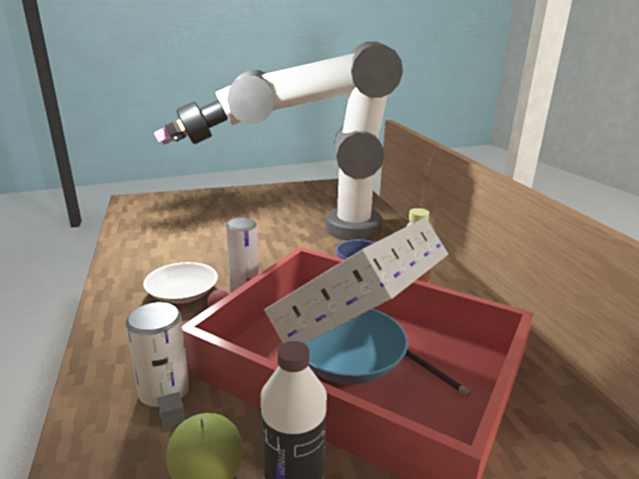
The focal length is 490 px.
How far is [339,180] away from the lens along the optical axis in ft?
3.569

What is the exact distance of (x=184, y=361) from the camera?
2.053 feet

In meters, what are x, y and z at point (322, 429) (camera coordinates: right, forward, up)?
(0.003, 0.481, -0.188)

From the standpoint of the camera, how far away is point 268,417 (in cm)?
46.3

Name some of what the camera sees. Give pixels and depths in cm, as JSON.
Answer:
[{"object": "can", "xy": [158, 351], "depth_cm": 58.5}, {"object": "cube", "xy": [171, 409], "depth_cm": 58.7}, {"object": "bottle", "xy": [294, 417], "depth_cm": 45.1}]

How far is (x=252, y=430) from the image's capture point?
0.595m

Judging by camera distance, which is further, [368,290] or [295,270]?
[295,270]

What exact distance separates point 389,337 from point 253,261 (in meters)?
0.275

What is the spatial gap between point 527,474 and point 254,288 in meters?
0.441

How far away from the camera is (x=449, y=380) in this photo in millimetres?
669

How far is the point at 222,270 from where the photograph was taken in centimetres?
95.6

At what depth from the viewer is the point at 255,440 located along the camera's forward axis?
0.581 m

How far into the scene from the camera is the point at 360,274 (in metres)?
0.534

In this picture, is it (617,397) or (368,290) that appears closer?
(368,290)

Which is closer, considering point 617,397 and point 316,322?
point 316,322

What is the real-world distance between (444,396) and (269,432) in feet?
0.928

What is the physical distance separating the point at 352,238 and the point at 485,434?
62.4cm

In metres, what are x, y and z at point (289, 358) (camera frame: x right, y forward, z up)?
(-0.028, 0.446, -0.109)
